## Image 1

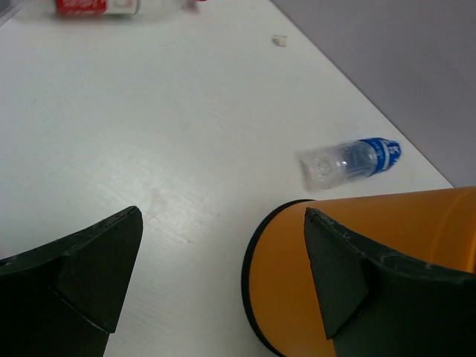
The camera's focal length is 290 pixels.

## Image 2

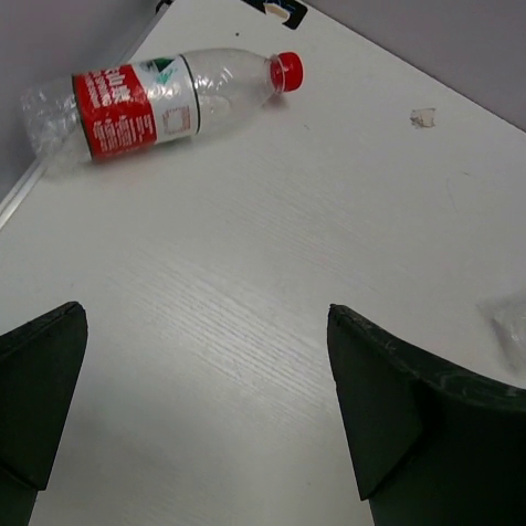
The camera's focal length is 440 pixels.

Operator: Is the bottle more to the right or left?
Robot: left
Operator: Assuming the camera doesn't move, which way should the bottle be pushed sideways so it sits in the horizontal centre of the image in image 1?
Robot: left
